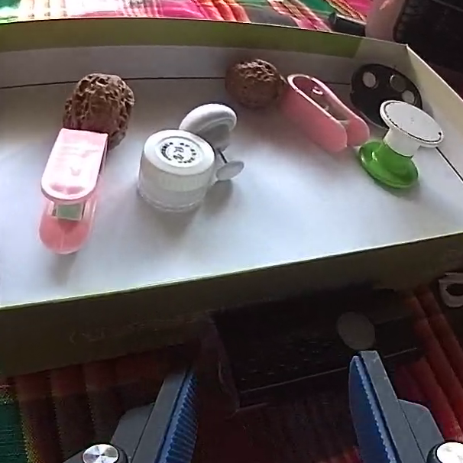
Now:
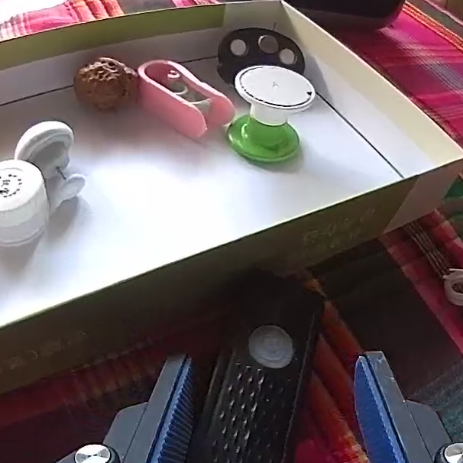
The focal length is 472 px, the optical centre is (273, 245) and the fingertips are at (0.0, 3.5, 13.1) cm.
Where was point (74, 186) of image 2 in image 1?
[233, 169]
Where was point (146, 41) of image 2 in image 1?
[290, 54]
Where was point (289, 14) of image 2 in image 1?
[412, 60]
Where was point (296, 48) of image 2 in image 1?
[416, 91]
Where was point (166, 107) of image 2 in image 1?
[311, 118]
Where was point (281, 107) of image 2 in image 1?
[419, 140]
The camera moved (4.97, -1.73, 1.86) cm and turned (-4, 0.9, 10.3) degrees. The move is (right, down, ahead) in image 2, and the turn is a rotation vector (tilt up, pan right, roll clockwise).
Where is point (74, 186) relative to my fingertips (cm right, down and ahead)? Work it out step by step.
Same point in image 1: (233, 169)
Lens distortion: too large to triangulate
Depth by eye ≈ 16.7 cm
Right of the camera ≈ -7.6 cm
Down from the camera ≈ -2.3 cm
From the fingertips = (right, down, depth) − fingertips = (-7.6, -2.3, 16.7) − (0.0, 3.5, 13.1) = (-7.6, -5.8, 3.6) cm
Is that point where the fingertips would close? no
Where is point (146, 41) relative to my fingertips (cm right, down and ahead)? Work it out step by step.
Same point in image 1: (290, 54)
Lens distortion: too large to triangulate
Depth by eye ≈ 21.8 cm
Right of the camera ≈ -6.5 cm
Down from the camera ≈ -10.4 cm
From the fingertips = (right, down, depth) − fingertips = (-6.5, -10.4, 21.8) − (0.0, 3.5, 13.1) = (-6.5, -13.9, 8.7) cm
Is that point where the fingertips would close? no
